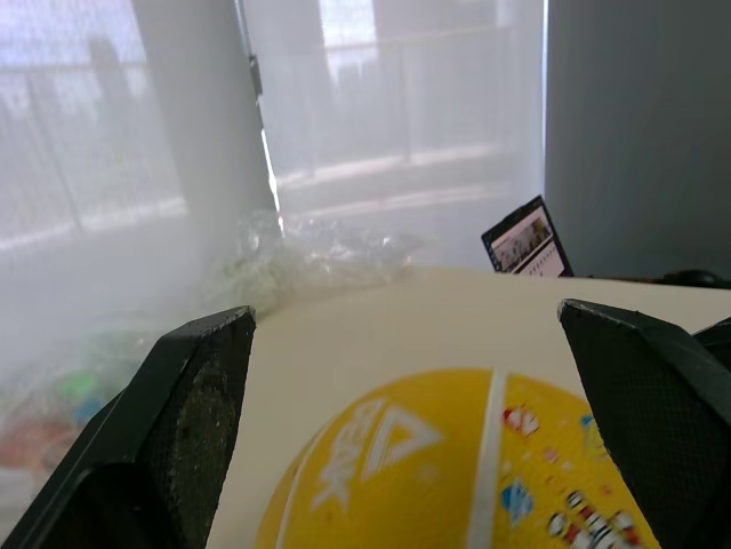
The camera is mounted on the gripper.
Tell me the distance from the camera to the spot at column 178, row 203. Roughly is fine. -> around 79 centimetres
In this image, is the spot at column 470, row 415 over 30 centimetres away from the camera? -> no
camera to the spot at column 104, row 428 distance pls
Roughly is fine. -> around 6 centimetres
